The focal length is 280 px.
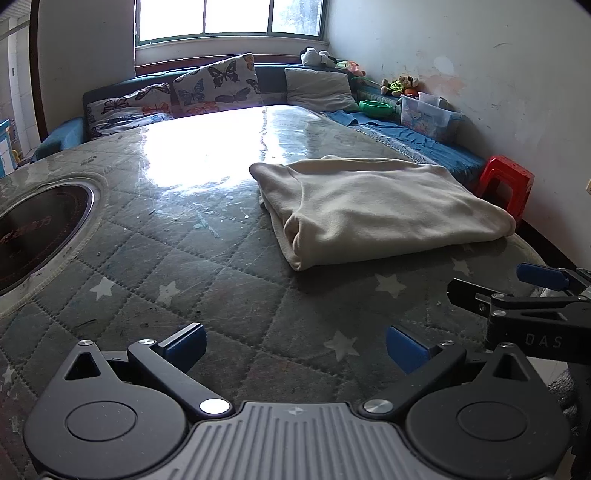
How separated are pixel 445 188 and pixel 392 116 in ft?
6.602

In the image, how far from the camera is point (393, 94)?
2.006 metres

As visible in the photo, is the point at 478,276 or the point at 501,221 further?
the point at 501,221

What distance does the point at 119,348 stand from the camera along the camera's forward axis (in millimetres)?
135

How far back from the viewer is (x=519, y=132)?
1.305 metres

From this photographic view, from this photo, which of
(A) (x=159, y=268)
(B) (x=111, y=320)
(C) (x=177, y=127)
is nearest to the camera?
(B) (x=111, y=320)

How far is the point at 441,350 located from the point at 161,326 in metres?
0.151

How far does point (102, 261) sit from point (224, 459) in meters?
0.212

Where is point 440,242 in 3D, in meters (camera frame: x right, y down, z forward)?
(0.126, 0.001, 0.221)

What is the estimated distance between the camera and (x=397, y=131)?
1.722m

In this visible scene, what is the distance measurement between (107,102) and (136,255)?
1888 mm

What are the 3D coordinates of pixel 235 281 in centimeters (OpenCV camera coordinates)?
(-4.1, 2.8, 18.7)

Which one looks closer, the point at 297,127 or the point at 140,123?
the point at 297,127

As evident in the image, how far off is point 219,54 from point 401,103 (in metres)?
1.763

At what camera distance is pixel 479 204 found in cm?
26.3

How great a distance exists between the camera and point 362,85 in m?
2.247

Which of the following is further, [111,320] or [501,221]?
[501,221]

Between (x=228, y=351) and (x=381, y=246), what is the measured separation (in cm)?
13.0

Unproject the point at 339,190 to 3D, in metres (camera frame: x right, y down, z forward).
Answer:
(0.040, -0.046, 0.251)

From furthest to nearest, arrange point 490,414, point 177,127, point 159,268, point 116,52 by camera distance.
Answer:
point 116,52 > point 177,127 > point 159,268 > point 490,414

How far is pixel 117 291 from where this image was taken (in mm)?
170

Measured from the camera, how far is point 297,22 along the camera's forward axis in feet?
8.010

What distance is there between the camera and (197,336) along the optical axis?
0.114m
